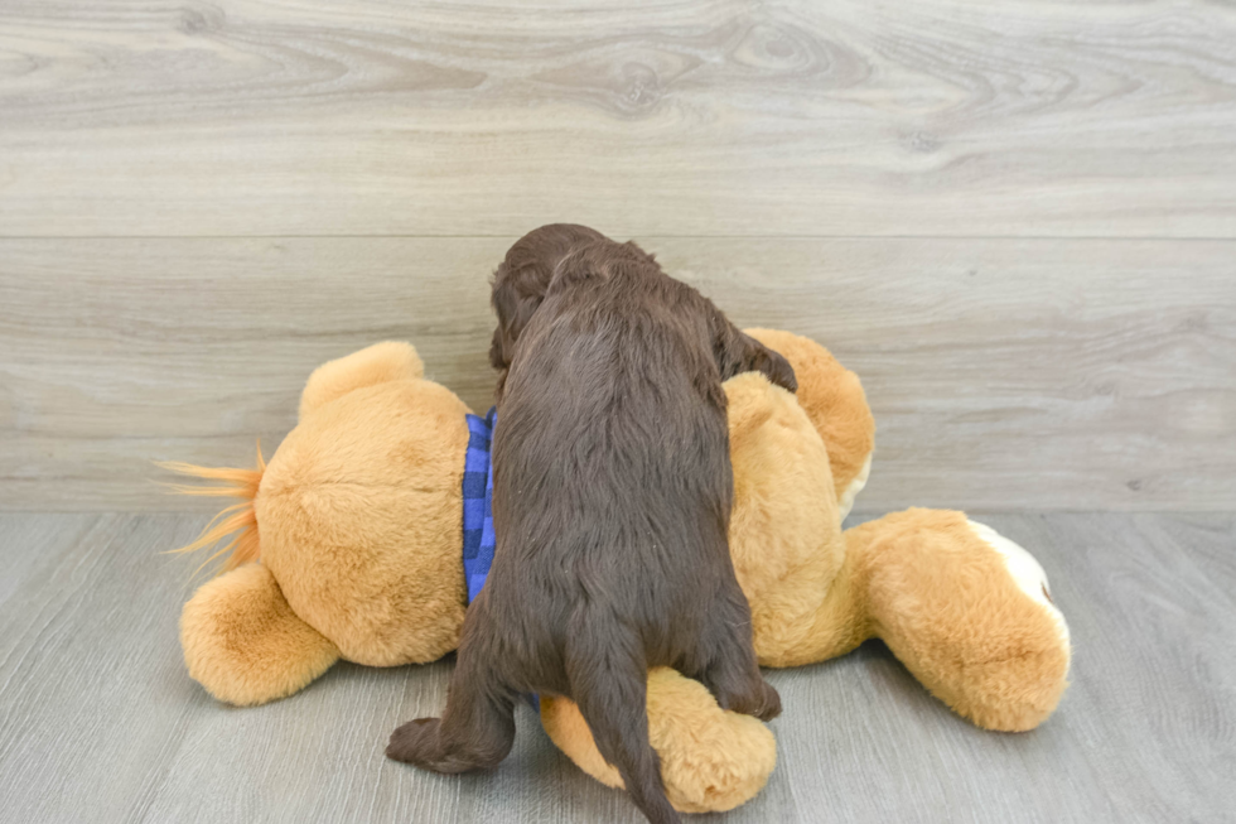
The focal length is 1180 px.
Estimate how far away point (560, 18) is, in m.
0.649
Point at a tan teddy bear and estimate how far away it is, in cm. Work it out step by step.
Position in the image: (786, 544)
Endpoints: (206, 531), (1051, 601)
Span in pixels = sqrt((1051 - 206)**2 + (601 - 531)**2) = 848 px
Real span ~ 43.3 cm
Distance from the camera = focal length * real span / span in pixels = 1180 * 43.3 / 848 = 60.3 cm
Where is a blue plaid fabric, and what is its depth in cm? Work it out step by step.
Position in the image: (478, 501)
Endpoints: (471, 602), (481, 418)
Span in pixels = sqrt((481 - 471)**2 + (602 - 418)**2) = 184 px
Real span ~ 9.4 cm
Distance from the camera = focal length * real span / span in pixels = 1180 * 9.4 / 184 = 60.3 cm
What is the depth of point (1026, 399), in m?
0.755
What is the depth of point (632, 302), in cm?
53.7
